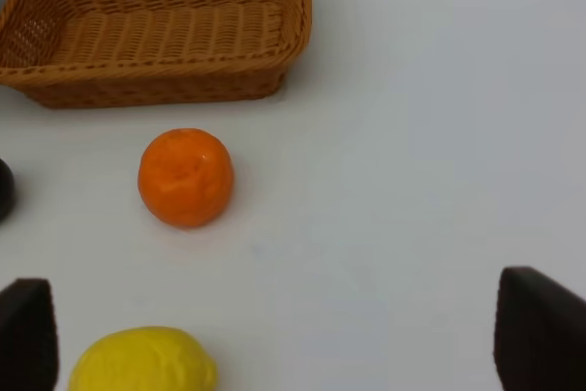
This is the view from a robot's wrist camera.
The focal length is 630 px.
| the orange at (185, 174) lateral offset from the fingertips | Left 4.4 cm. |
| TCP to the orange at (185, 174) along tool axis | 30.5 cm. |
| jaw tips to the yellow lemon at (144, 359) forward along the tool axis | 17.6 cm. |
